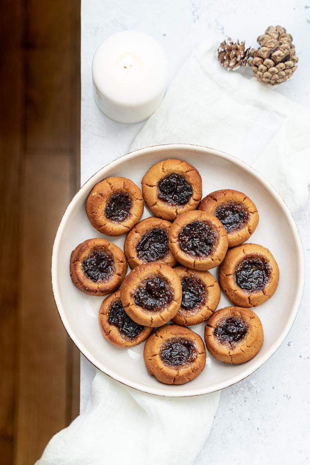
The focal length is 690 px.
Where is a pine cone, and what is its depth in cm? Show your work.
Position in the image: (274, 57)
Edges: (269, 83), (279, 26)
Size in the image = √((279 − 269)² + (83 − 26)²) = 58 px
Physical size ≈ 5.9 cm
Depth = focal length × physical size / size in the image = 690 × 5.9 / 58 = 70.2 cm
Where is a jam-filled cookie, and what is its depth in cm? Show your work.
Position in the image: (248, 275)
Edges: (245, 306), (252, 244)
Size in the image = √((252 − 245)² + (306 − 244)²) = 62 px
Physical size ≈ 6.3 cm
Depth = focal length × physical size / size in the image = 690 × 6.3 / 62 = 70.1 cm
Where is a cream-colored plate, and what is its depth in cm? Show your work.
Position in the image: (265, 235)
Edges: (66, 328), (289, 214)
Size in the image = √((289 − 66)² + (328 − 214)²) = 250 px
Physical size ≈ 25.2 cm
Depth = focal length × physical size / size in the image = 690 × 25.2 / 250 = 69.6 cm
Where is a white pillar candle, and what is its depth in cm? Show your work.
Position in the image: (129, 76)
Edges: (125, 121), (133, 30)
Size in the image = √((133 − 125)² + (121 − 30)²) = 91 px
Physical size ≈ 8.9 cm
Depth = focal length × physical size / size in the image = 690 × 8.9 / 91 = 67.5 cm
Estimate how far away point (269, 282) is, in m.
0.684
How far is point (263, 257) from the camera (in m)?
0.685
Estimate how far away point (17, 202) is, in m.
0.884
